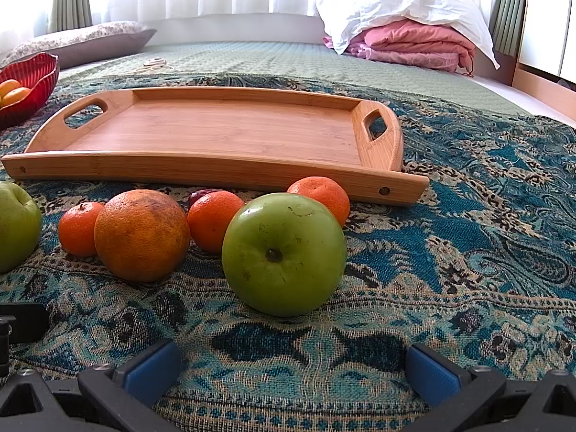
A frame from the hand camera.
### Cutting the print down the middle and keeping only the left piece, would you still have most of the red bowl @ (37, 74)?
yes

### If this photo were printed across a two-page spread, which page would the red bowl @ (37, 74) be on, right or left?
left

